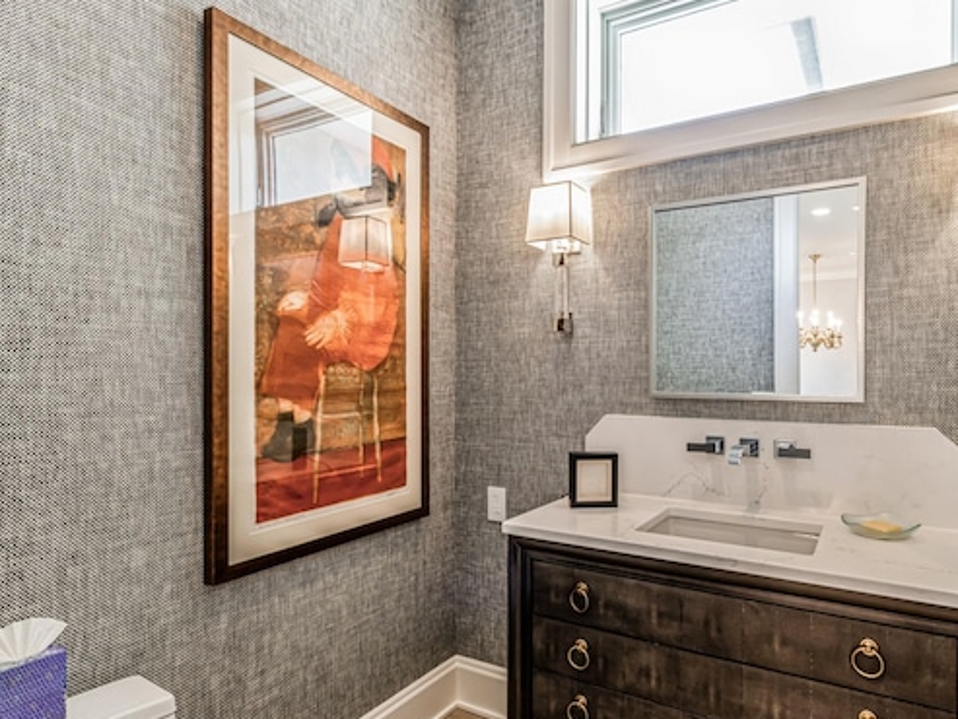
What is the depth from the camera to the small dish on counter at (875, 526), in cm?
150.8
